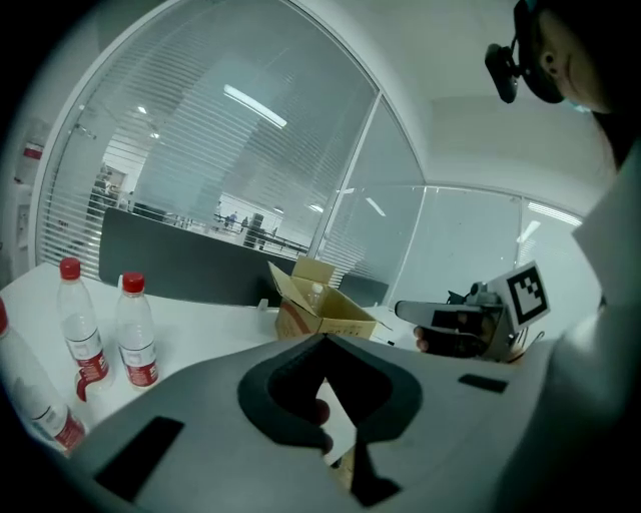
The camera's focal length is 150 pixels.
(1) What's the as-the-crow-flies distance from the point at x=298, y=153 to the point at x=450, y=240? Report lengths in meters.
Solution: approximately 1.677 meters
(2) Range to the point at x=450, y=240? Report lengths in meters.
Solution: approximately 1.344 meters
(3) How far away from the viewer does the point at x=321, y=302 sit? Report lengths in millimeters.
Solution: approximately 637 millimeters
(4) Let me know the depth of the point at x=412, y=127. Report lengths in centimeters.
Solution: approximately 110.0 centimeters
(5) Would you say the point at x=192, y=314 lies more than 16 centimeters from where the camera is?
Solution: yes
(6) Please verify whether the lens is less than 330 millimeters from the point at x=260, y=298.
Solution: no
